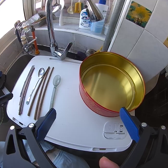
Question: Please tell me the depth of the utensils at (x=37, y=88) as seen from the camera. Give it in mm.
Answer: 299 millimetres

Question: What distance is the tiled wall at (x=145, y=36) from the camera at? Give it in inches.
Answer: 7.3 inches

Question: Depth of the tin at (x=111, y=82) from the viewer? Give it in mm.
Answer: 340 millimetres

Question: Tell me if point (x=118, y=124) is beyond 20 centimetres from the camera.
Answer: Yep

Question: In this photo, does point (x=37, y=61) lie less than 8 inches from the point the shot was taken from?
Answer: Nope

